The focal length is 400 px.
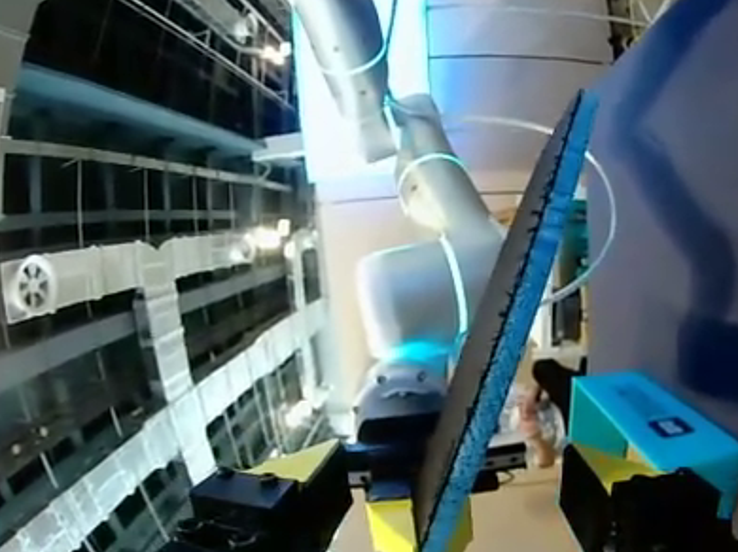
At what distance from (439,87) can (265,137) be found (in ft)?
17.104

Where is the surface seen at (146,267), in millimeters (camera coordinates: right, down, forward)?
(-2634, -126, 4180)

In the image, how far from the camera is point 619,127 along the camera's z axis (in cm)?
67.2

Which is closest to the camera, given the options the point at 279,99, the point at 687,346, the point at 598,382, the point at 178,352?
the point at 687,346

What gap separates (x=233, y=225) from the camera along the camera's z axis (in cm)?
615.0

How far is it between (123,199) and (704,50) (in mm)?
5378

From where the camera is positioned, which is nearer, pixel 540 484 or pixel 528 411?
pixel 528 411

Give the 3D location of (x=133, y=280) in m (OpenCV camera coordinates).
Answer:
(-2.712, 0.018, 3.993)

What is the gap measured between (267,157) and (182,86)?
6.378 feet

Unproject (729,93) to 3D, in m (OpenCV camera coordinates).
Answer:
(0.431, -0.246, 0.308)

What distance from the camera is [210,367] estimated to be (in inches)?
203.62

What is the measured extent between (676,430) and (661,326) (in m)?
0.225

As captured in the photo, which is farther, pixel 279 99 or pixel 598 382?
pixel 279 99

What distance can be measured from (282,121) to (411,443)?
294.62 inches

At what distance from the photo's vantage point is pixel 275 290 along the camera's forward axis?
23.024ft

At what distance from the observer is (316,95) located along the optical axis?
5.981 feet

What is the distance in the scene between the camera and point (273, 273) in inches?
272.88

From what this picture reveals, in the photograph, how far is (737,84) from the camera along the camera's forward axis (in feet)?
0.947

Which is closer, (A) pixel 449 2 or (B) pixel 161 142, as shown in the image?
(A) pixel 449 2

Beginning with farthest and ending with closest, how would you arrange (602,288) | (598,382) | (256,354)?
(256,354)
(602,288)
(598,382)

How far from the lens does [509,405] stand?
2.003m

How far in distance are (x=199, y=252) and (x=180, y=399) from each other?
6.203ft

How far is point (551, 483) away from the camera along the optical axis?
220.8cm
